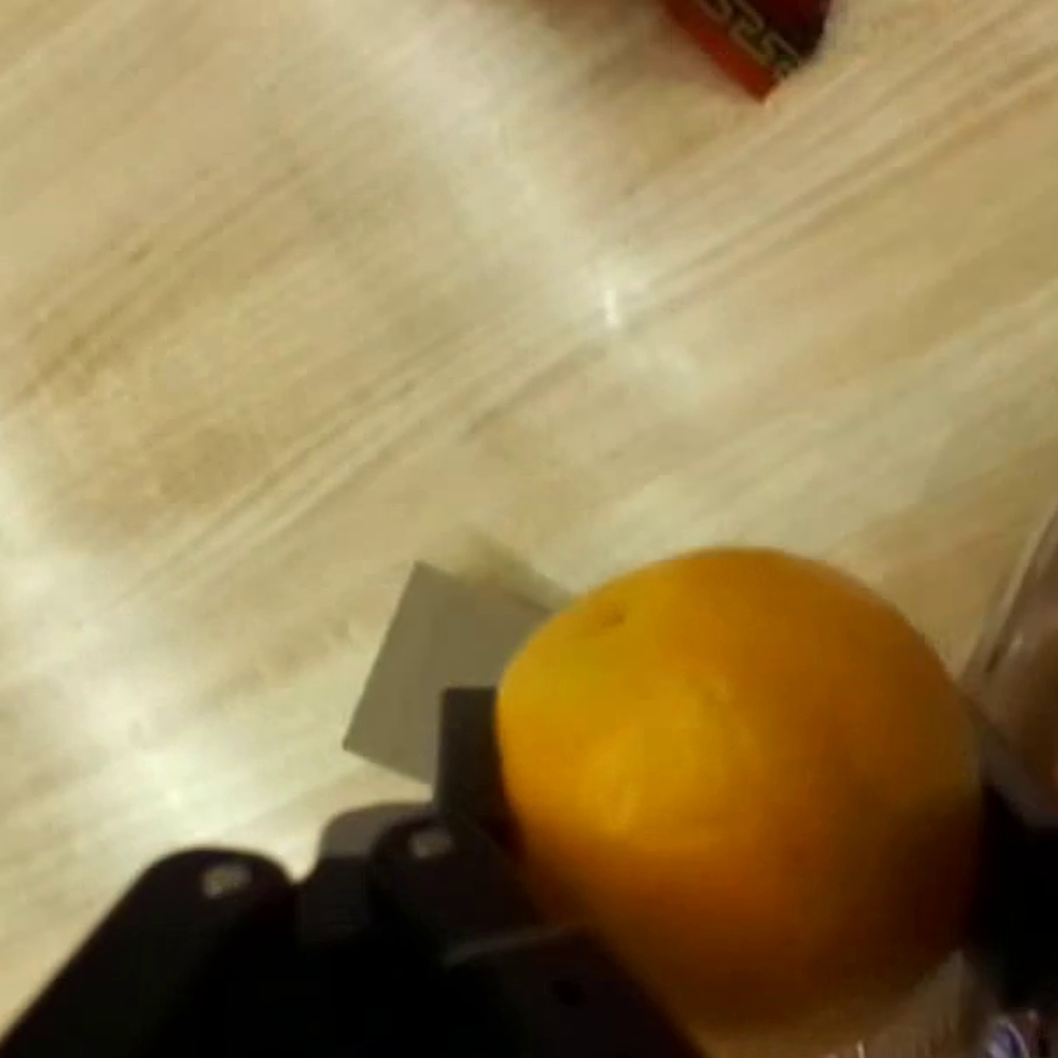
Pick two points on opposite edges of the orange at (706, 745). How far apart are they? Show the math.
Actual span: about 5.4 cm
Edges: (564, 607), (937, 971)
Span in pixels = sqrt((937 - 564)^2 + (971 - 607)^2) = 521 px
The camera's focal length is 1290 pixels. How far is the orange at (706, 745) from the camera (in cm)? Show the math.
Depth = focal length * actual span / span in pixels = 1290 * 5.4 / 521 = 13.4 cm
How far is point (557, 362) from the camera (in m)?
0.261
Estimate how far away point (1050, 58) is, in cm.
22.9
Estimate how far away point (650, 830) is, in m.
0.124
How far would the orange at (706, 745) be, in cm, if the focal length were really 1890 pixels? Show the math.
Depth = focal length * actual span / span in pixels = 1890 * 5.4 / 521 = 19.6 cm
